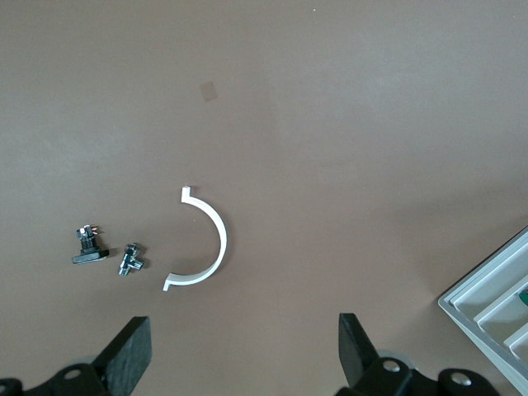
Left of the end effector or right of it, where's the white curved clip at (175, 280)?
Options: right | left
left

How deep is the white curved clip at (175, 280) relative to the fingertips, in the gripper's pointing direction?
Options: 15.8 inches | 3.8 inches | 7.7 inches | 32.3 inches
15.8 inches

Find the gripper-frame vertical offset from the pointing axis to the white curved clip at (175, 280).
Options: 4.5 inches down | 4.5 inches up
4.5 inches down

